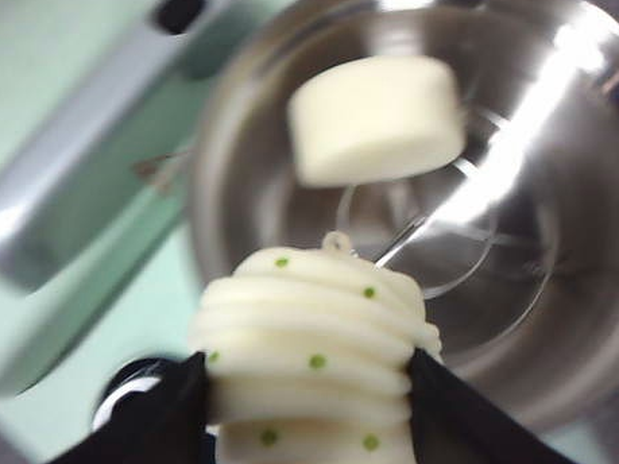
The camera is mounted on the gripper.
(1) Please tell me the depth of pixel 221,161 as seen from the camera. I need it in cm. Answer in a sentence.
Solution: The depth of pixel 221,161 is 20.6 cm.
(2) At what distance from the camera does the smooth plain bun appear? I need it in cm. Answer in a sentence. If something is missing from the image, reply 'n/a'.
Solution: Looking through the camera, the smooth plain bun is about 20.9 cm away.
